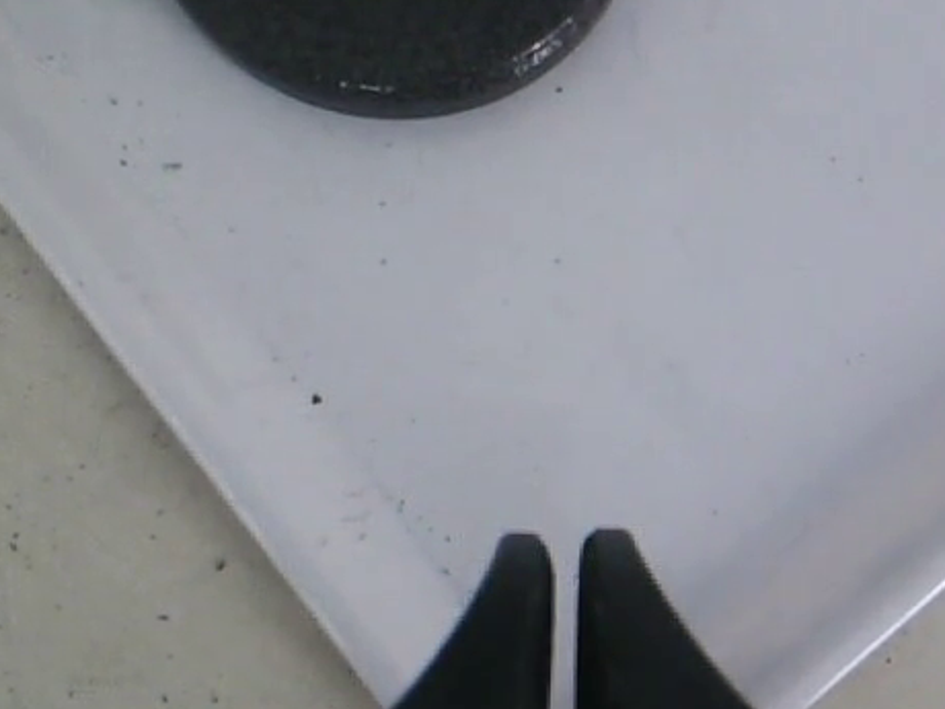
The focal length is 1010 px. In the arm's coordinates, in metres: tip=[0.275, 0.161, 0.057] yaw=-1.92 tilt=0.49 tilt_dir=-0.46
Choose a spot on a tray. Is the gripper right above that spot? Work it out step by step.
Tray: at (787, 292)
Where the gripper would land: (545, 548)
Offset right in the image ~ 0.045 m
Offset up in the image ~ 0.048 m
Image right, in the arm's axes = (cos(yaw), sin(yaw)) = (cos(-1.92), sin(-1.92)) = (-0.342, -0.940)
Image up, in the arm's axes = (-sin(yaw), cos(yaw)) = (0.940, -0.342)
Move = offset right * image right + offset up * image up = 0.045 * (-0.342, -0.940) + 0.048 * (0.940, -0.342) = (0.030, -0.059) m
Target = tip + move = (0.275, 0.161) + (0.030, -0.059) = (0.305, 0.102) m
Length of the move = sqrt(0.030**2 + (-0.059)**2) = 0.066 m
Lined up (within 0.02 m)? 0.066 >= 0.02, so no
